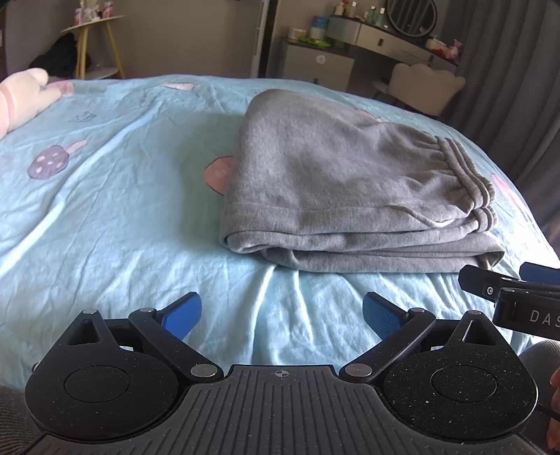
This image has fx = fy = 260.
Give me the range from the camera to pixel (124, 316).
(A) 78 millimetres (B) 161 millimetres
B
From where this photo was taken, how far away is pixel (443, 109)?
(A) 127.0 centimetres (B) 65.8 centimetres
A
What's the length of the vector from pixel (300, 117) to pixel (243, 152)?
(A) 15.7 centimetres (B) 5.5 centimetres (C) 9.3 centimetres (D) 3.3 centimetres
C
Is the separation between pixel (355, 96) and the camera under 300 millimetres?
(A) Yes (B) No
B
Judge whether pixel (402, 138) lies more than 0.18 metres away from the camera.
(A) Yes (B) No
A
